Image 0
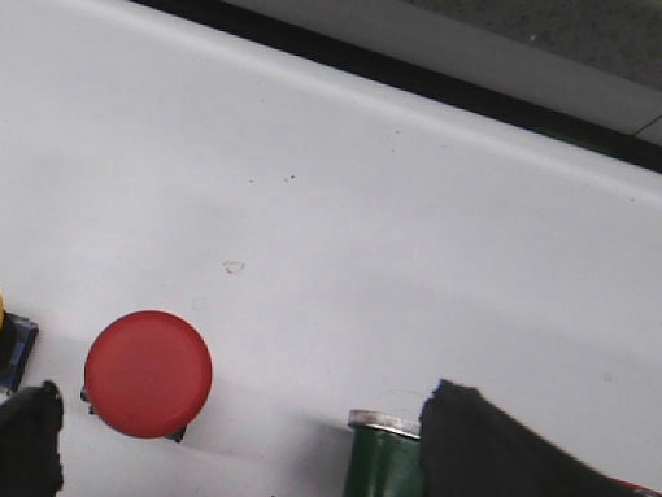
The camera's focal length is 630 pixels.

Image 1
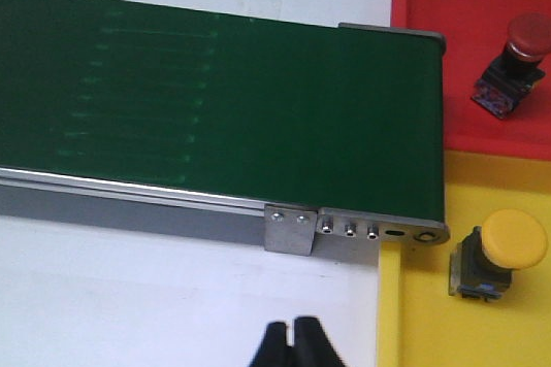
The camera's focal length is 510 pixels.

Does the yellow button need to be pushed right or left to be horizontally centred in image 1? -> left
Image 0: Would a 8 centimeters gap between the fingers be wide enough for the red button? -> Yes.
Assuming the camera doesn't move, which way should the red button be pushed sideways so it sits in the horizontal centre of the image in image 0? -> right
